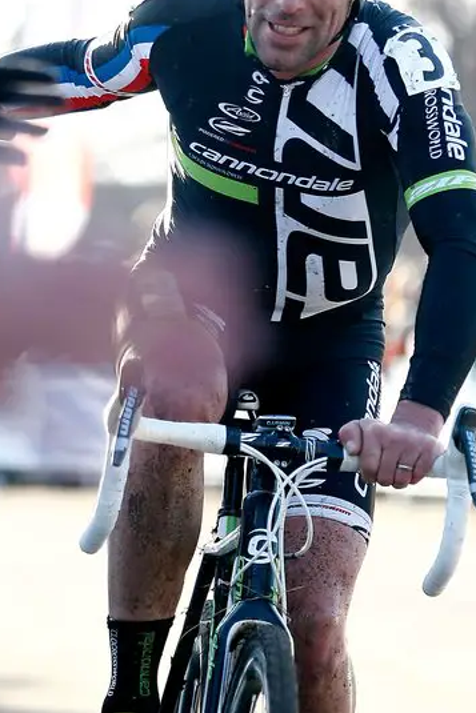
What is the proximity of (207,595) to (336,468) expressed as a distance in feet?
4.26

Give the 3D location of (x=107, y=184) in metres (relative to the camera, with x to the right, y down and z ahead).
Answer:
(-2.36, -3.11, 72.10)

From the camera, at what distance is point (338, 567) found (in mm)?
8019

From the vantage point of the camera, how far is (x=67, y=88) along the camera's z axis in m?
8.91

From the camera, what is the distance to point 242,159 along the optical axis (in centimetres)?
847

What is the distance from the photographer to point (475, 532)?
32.4m

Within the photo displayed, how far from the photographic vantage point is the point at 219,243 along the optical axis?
8604mm

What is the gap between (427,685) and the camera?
60.9 feet

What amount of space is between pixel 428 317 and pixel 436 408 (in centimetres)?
19

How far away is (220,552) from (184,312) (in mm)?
3044

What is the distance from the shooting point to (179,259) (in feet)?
16.9

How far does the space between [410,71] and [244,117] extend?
496 millimetres

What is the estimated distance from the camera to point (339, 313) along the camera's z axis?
345 inches

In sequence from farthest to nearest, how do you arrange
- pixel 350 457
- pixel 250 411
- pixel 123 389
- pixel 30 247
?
pixel 250 411 > pixel 350 457 > pixel 123 389 > pixel 30 247

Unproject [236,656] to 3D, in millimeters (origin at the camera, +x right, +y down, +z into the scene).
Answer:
(-3, 575, 7628)

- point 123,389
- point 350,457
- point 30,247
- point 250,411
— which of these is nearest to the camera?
point 30,247

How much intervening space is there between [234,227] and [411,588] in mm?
16978

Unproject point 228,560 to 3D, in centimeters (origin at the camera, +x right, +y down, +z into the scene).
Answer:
(-2, 42, 825)

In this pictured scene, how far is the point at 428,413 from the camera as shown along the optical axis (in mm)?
7460

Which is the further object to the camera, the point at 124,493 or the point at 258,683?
the point at 124,493

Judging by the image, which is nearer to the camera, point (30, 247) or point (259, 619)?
point (30, 247)

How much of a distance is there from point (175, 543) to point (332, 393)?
18.7 inches

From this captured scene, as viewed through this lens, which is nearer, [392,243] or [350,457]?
[350,457]
